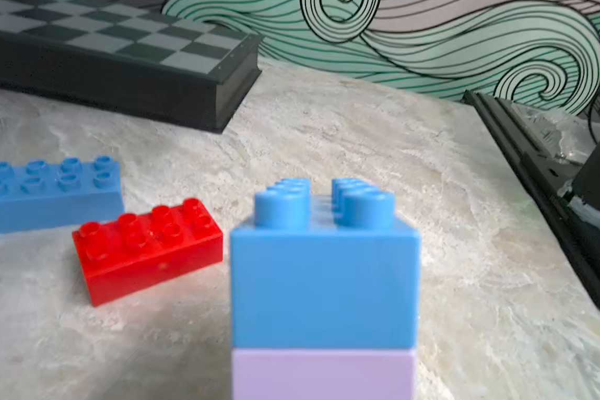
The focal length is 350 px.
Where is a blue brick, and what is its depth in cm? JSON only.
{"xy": [42, 195], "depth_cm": 18.2}
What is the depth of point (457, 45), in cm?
52.4
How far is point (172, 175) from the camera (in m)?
0.245
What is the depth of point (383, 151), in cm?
33.6
